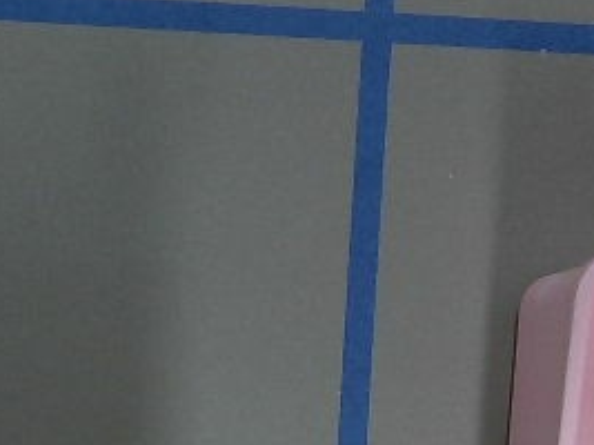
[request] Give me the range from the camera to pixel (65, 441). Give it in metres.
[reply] ~0.348 metres
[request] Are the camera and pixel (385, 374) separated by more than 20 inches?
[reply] no
